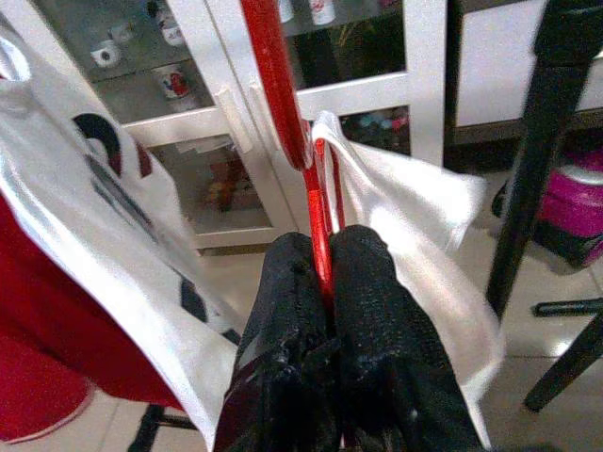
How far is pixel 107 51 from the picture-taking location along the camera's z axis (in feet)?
2.540

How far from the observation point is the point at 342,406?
6.1 cm

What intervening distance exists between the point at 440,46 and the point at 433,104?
0.118 meters

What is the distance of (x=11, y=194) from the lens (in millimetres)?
223

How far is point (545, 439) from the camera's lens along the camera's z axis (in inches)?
27.21

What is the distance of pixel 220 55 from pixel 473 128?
1.750 feet

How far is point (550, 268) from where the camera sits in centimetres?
91.1

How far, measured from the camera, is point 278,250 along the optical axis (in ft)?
0.287

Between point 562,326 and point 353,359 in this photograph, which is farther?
point 562,326

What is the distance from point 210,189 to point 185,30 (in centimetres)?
43.0

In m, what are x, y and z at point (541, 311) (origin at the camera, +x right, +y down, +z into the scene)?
(0.525, 0.199, 0.835)

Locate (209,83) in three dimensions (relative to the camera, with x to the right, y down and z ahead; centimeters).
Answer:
(-18.5, -27.5, 76.2)

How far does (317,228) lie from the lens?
0.283 ft

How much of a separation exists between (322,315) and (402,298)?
0.046 feet

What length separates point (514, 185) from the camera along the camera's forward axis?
21.4cm

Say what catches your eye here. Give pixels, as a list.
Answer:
- red hanger (283,104)

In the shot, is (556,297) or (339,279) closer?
(339,279)

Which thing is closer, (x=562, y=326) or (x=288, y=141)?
(x=288, y=141)
